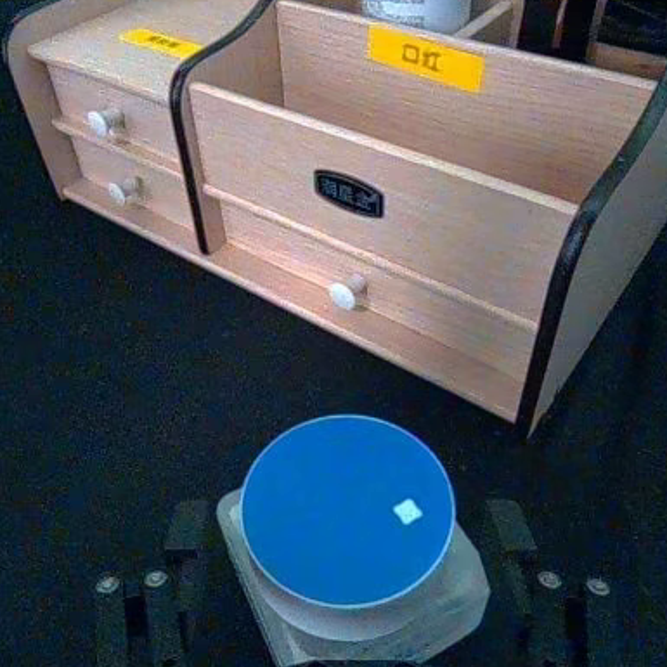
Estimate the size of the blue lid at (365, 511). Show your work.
True span: about 5.2 cm
Opposite edges: (241, 511), (454, 511)
Span in the image = 454 - 241 = 213 px
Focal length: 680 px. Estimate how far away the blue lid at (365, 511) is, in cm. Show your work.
Depth = focal length * true span / span in the image = 680 * 5.2 / 213 = 16.6 cm
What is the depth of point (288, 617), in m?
0.166
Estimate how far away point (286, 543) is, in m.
0.163
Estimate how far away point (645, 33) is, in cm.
22.8
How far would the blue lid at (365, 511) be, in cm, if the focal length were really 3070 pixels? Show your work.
Depth = focal length * true span / span in the image = 3070 * 5.2 / 213 = 74.9 cm
